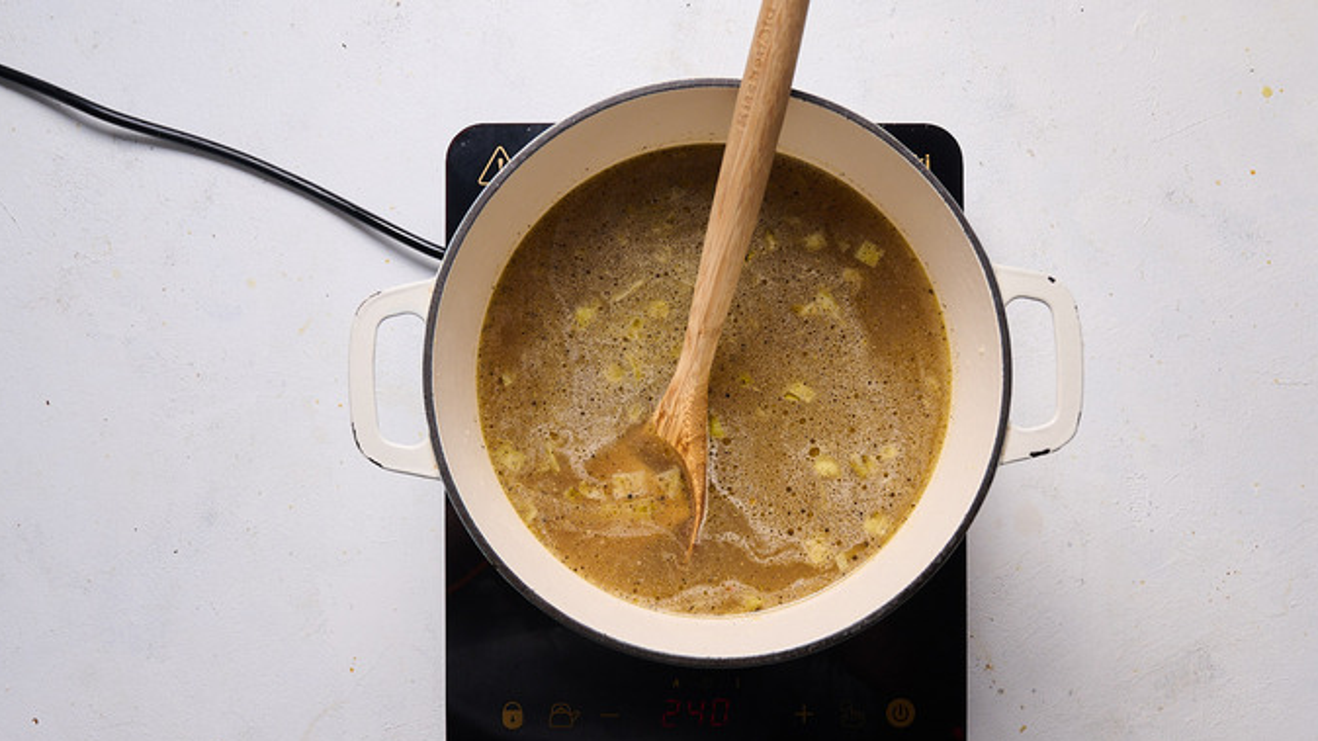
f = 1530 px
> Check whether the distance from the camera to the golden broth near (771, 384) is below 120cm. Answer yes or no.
Yes.
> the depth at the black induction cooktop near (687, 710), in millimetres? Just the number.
769
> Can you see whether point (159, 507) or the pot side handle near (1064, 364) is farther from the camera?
point (159, 507)
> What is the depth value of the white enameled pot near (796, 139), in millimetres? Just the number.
751
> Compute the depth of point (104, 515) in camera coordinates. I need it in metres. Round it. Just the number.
0.83
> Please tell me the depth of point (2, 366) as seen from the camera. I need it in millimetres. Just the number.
832
